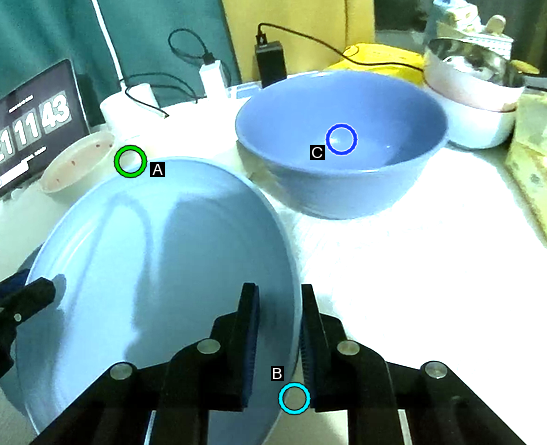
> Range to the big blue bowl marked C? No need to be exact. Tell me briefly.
The camera sees the big blue bowl marked C at a depth of 27cm.
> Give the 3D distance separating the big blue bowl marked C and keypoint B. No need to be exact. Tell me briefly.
Going straight from the big blue bowl marked C to keypoint B covers 23cm.
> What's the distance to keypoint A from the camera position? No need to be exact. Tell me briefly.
The range from the camera to keypoint A is 36cm.
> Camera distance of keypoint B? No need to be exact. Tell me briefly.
From where the picture was taken, keypoint B is about 15cm away.
